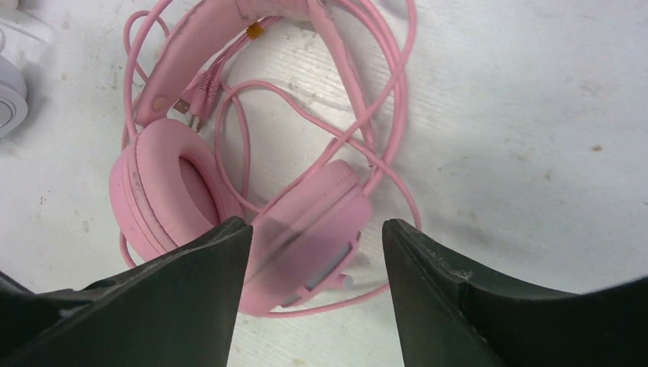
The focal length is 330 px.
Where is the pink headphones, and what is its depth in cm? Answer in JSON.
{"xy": [174, 195], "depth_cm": 18.3}
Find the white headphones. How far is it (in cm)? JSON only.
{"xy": [19, 93], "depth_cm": 30.3}
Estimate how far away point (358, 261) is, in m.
0.252
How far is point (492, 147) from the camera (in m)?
0.216
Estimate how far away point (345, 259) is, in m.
0.178
